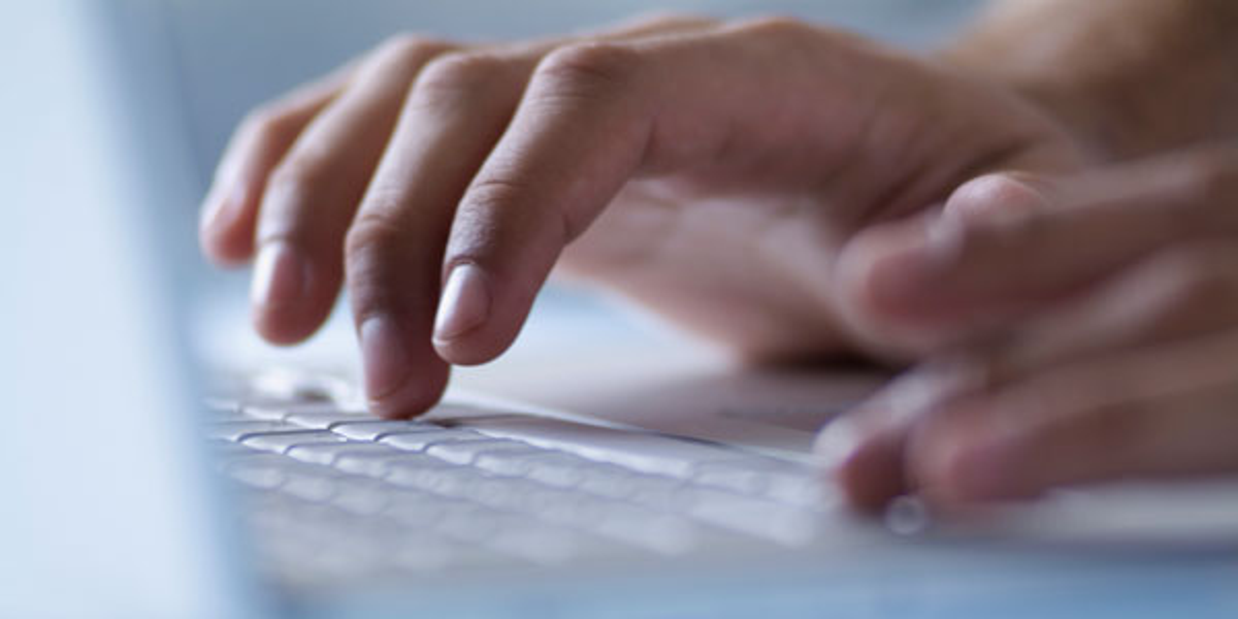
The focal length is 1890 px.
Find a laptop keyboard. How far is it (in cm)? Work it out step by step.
Location: (492, 490)
Edge pixels: (219, 465), (832, 508)
Apparent span = √((832 - 219)² + (508 - 465)²) = 615 px
Actual span ≈ 11.5 cm
Distance from the camera = focal length × actual span / apparent span = 1890 × 11.5 / 615 = 35.3 cm
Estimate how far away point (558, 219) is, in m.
0.481
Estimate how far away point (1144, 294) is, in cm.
34.5
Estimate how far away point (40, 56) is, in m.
0.521
